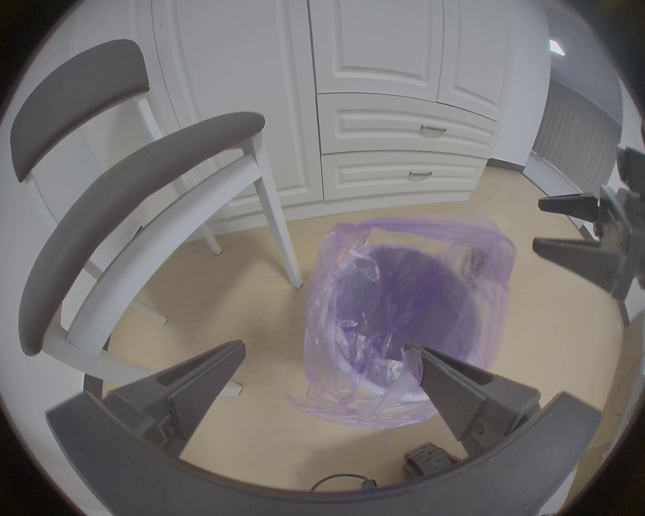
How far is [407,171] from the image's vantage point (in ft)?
1.933

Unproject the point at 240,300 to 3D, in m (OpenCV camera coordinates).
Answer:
(-0.254, 0.131, 0.502)

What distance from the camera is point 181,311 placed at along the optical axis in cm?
48.2

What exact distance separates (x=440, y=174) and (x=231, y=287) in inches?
36.46

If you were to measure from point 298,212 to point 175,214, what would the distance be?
0.557 m

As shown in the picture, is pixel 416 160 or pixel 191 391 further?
pixel 416 160

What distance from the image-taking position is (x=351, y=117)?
1.382 feet

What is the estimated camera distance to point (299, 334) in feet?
1.421

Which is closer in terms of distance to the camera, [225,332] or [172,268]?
[225,332]

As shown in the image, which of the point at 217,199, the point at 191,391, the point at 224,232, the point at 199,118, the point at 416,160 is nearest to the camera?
the point at 191,391

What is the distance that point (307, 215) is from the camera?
702 millimetres

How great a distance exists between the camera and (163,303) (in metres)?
0.502

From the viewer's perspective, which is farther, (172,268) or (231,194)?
(172,268)

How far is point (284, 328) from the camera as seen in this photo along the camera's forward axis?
444 mm

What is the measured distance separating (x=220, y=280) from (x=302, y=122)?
0.569 meters

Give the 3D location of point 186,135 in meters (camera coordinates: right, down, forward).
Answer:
(-0.129, -0.118, 0.118)

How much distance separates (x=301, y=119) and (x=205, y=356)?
56.2cm

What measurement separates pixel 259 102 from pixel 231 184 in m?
0.359

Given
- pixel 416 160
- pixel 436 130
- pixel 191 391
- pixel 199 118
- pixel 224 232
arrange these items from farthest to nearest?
1. pixel 224 232
2. pixel 416 160
3. pixel 436 130
4. pixel 199 118
5. pixel 191 391

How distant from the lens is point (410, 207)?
0.726m

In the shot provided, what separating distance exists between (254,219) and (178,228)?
54.8cm

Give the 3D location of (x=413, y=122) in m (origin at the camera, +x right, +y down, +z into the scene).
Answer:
(0.296, -0.444, 0.437)

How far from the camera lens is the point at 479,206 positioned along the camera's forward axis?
0.728 m
